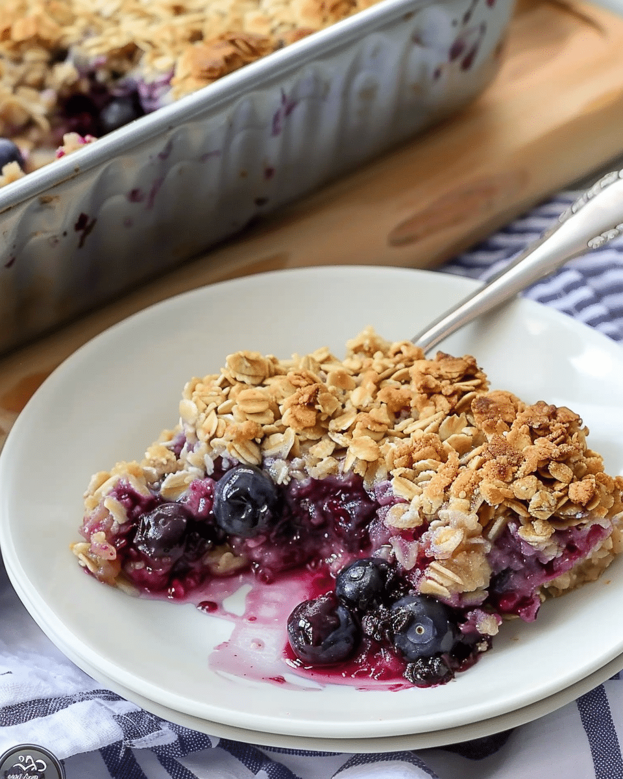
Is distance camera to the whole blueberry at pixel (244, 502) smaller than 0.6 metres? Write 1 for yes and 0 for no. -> 1
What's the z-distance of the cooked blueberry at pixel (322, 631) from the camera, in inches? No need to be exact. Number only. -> 14
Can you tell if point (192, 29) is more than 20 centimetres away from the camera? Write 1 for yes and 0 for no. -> 1
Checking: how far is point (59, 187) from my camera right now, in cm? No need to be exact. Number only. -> 41
